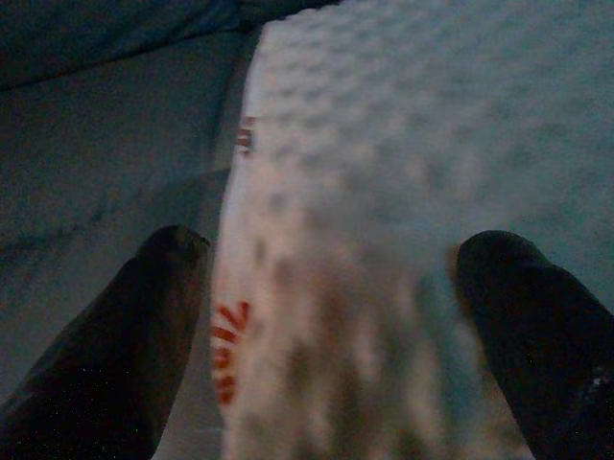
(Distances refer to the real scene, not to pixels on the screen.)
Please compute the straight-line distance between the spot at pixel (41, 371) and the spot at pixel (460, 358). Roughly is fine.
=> 8 centimetres
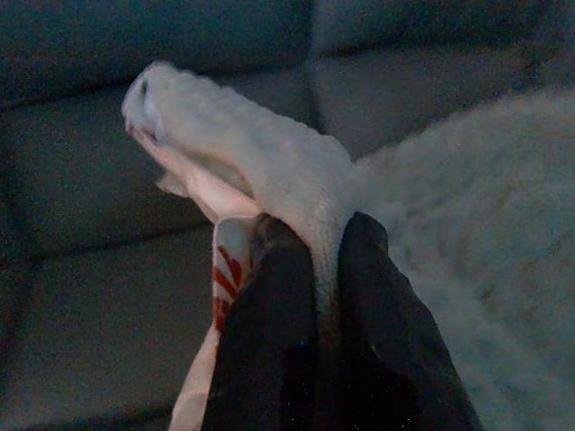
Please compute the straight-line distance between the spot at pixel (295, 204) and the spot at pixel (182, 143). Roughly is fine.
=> 7 centimetres
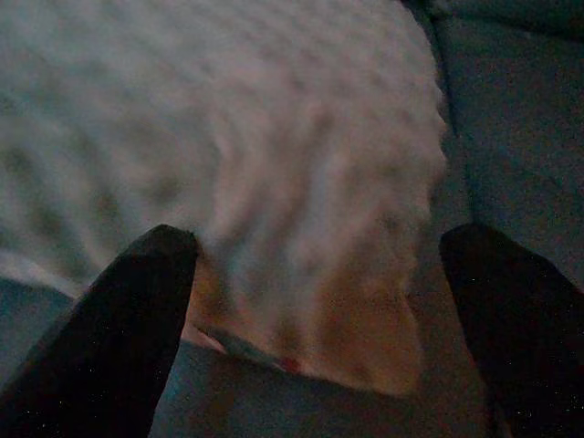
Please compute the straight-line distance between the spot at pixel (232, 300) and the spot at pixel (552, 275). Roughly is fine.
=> 7 centimetres
